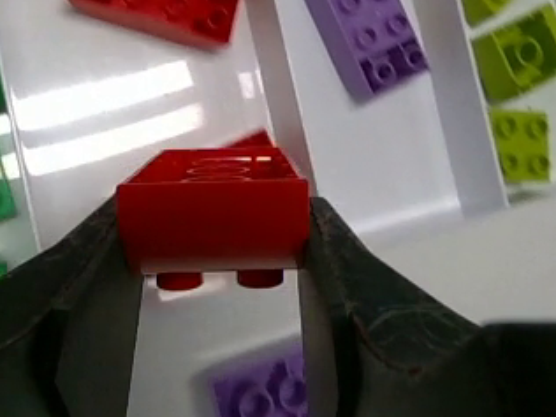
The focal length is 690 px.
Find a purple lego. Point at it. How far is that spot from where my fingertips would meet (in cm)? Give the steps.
Where the fingertips would meet: pixel (222, 211), depth ≈ 14.9 cm
Purple lego: pixel (359, 16), depth ≈ 28.5 cm
Forward = object depth - fingertip depth = 28.5 - 14.9 = 13.6 cm
Right of the fingertips ≈ 5.2 cm
Down from the fingertips ≈ -6.5 cm
Total distance = √(forward² + right² + down²) = √(13.6² + 5.2² + (-6.5)²) = 15.9 cm
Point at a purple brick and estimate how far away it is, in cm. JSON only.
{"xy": [263, 395], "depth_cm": 25.9}
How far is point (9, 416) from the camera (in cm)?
6.4
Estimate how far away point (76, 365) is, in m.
0.09
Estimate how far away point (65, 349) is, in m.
0.08
